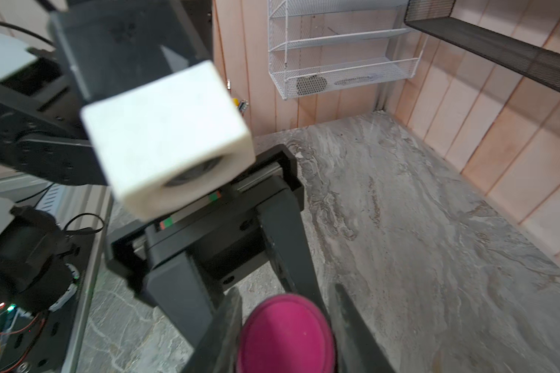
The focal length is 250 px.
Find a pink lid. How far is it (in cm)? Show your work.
Pixel: (285, 352)
Edges: (240, 339), (332, 339)
Size in pixels = 332 − 240 = 92 px
Actual size ≈ 2.9 cm
Distance from the camera = focal length × actual size / size in pixels = 250 × 2.9 / 92 = 7.9 cm
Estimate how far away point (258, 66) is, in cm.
61.5
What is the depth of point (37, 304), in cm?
31.9
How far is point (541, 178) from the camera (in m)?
0.44
